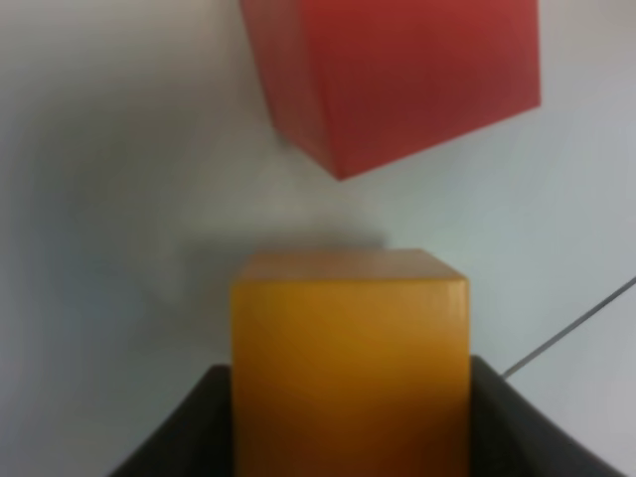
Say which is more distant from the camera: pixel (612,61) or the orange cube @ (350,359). Farther: pixel (612,61)
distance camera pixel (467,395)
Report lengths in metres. It's 0.105 metres away.
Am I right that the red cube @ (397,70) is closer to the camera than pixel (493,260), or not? yes
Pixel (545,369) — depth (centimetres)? The camera is 20.5 centimetres from pixel (545,369).
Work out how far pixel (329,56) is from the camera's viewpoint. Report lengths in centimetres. About 9.2 centimetres from the camera.
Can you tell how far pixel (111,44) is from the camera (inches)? Maybe 4.5 inches.
